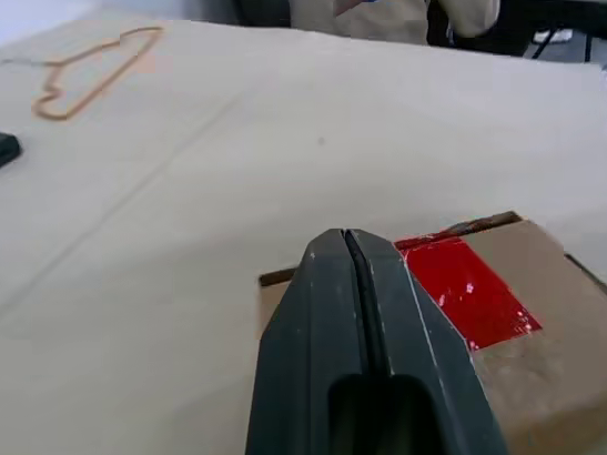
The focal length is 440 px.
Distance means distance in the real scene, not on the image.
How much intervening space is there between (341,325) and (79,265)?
0.300 m

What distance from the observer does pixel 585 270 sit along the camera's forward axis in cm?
19.4

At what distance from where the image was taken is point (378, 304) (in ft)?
0.215

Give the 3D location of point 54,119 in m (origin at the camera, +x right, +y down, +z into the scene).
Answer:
(-0.276, -0.121, 0.485)

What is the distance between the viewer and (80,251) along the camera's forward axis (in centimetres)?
32.4

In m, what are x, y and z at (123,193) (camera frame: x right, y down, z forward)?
(-0.154, -0.029, 0.376)

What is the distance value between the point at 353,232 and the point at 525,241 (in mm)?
154

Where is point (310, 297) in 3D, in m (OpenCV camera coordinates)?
(0.001, 0.011, 0.067)

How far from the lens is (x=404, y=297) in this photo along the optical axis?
2.67 inches

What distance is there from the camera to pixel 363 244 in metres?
0.082

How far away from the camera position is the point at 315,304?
6.5cm

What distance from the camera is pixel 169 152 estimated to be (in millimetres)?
426

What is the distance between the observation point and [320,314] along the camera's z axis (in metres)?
0.064

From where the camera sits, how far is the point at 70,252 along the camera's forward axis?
1.060 ft
